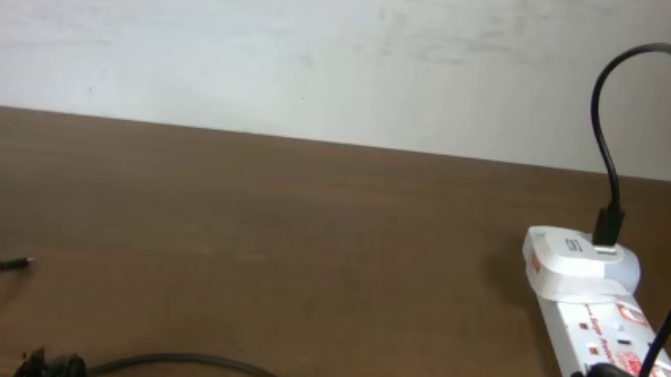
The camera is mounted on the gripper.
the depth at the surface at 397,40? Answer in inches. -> Approximately 22 in.
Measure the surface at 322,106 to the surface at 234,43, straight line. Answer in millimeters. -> About 123 mm apart.
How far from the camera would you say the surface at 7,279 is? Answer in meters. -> Roughly 0.37 m from the viewpoint.
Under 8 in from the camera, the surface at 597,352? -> No
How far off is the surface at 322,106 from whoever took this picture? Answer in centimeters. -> About 61 cm.
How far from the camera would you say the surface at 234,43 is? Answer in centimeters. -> Roughly 59 cm from the viewpoint.
